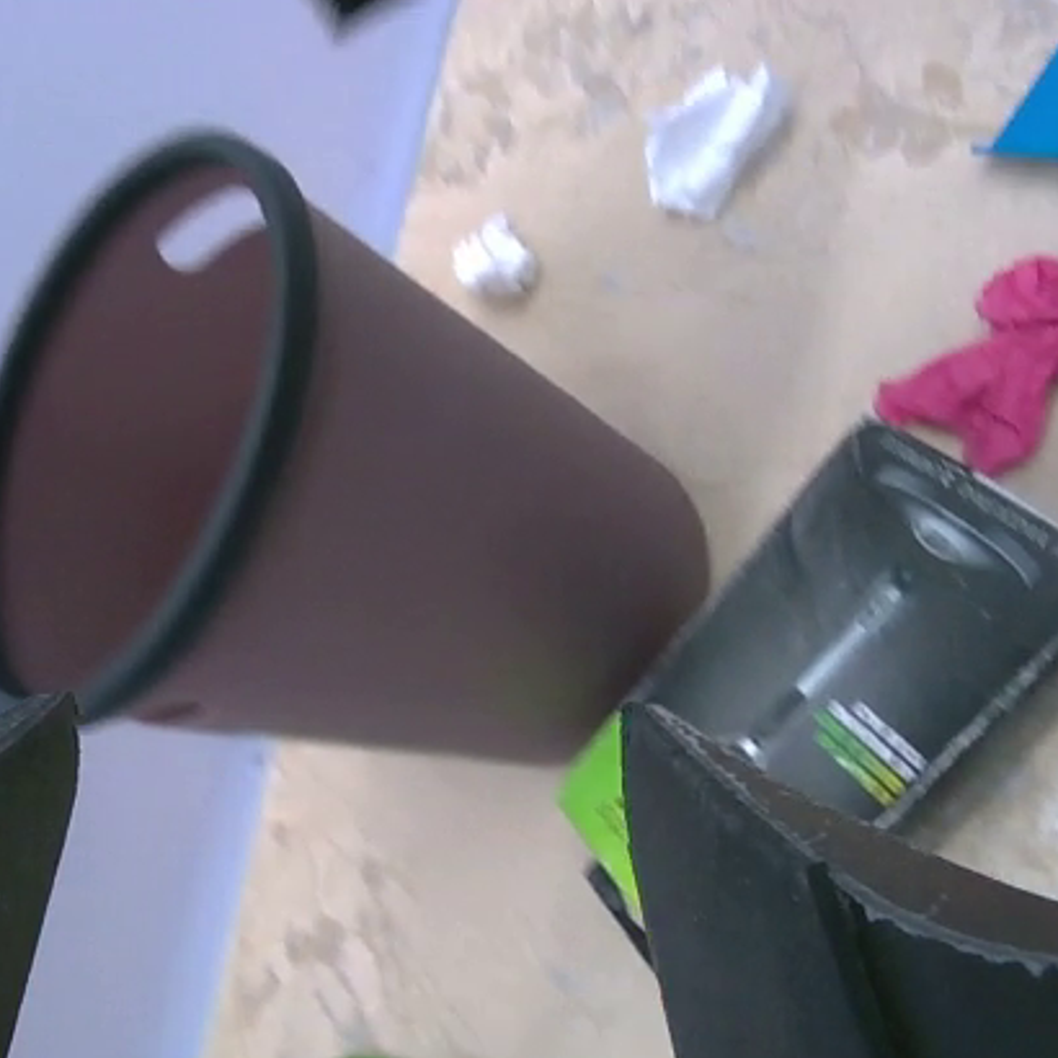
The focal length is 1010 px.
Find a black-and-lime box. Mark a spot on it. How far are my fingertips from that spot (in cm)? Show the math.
Where the fingertips would meet: at (345, 734), depth ~ 14.8 cm
Black-and-lime box: at (904, 612), depth ~ 31.6 cm
Forward = object depth - fingertip depth = 31.6 - 14.8 = 16.8 cm
Right of the fingertips ~ 16.7 cm
Down from the fingertips ~ -1.0 cm
Straight-line distance = sqrt(forward**2 + right**2 + down**2) = sqrt(16.8**2 + 16.7**2 + (-1.0)**2) = 23.7 cm
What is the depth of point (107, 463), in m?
0.405
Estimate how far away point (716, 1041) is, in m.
0.107
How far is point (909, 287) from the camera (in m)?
0.396
